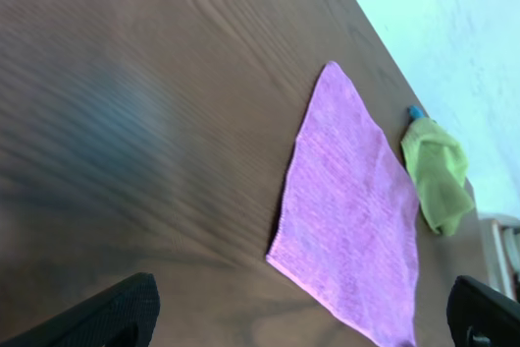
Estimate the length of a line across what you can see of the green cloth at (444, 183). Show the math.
Physical span ~ 22.6 cm
Edges: (420, 119), (459, 223)
Span in the image = sqrt((459 - 420)**2 + (223 - 119)**2) = 111 px
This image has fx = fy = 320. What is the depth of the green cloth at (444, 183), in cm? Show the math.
Depth = focal length * physical span / span in the image = 320 * 22.6 / 111 = 65.2 cm
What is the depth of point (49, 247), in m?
0.148
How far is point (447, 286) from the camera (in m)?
0.597
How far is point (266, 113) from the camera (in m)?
0.297
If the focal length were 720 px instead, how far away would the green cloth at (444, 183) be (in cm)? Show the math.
Depth = focal length * physical span / span in the image = 720 * 22.6 / 111 = 146.6 cm
